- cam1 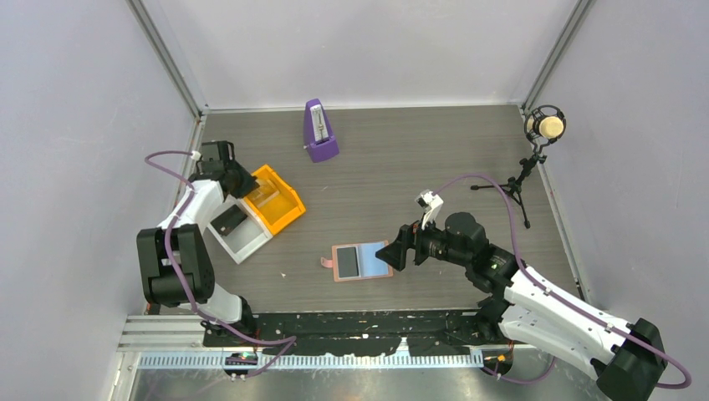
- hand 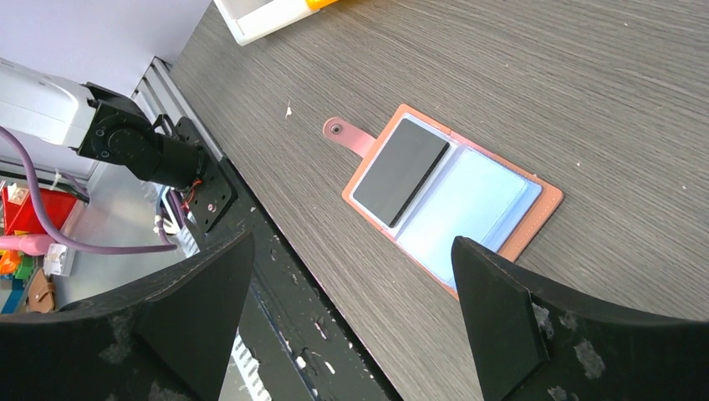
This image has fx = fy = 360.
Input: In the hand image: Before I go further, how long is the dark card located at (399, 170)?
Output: I'd guess 3 inches.
